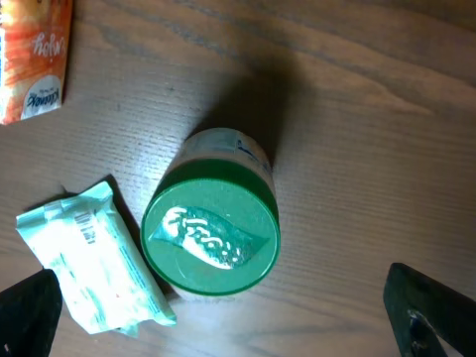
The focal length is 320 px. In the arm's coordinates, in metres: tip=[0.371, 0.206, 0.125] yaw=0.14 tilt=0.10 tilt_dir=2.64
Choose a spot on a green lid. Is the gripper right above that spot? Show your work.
Green lid: pixel (211, 236)
Where the gripper would land: (226, 211)
Offset right in the picture: about -0.006 m
Offset up in the picture: about -0.013 m
Picture right, in the arm's axes = (cos(yaw), sin(yaw)) = (cos(0.14), sin(0.14)) = (0.990, 0.140)
Picture up, in the arm's axes = (-sin(yaw), cos(yaw)) = (-0.140, 0.990)
Move = offset right * picture right + offset up * picture up = -0.006 * (0.990, 0.140) + (-0.013) * (-0.140, 0.990) = (-0.004, -0.014) m
Target = tip + move = (0.371, 0.206) + (-0.004, -0.014) = (0.367, 0.192) m
Length of the move = sqrt((-0.004)^2 + (-0.014)^2) = 0.015 m
Lined up (within 0.02 m)? 0.015 < 0.02, so yes
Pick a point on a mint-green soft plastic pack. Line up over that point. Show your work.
Mint-green soft plastic pack: pixel (72, 231)
Where the gripper would land: (226, 211)
Offset right in the picture: about -0.116 m
Offset up in the picture: about -0.056 m
Picture right, in the arm's axes = (cos(yaw), sin(yaw)) = (cos(0.14), sin(0.14)) = (0.990, 0.140)
Picture up, in the arm's axes = (-sin(yaw), cos(yaw)) = (-0.140, 0.990)
Move = offset right * picture right + offset up * picture up = -0.116 * (0.990, 0.140) + (-0.056) * (-0.140, 0.990) = (-0.107, -0.072) m
Target = tip + move = (0.371, 0.206) + (-0.107, -0.072) = (0.264, 0.134) m
Length of the move = sqrt((-0.107)^2 + (-0.072)^2) = 0.129 m
Lined up to begin with (within 0.02 m)? 0.129 >= 0.02, so no
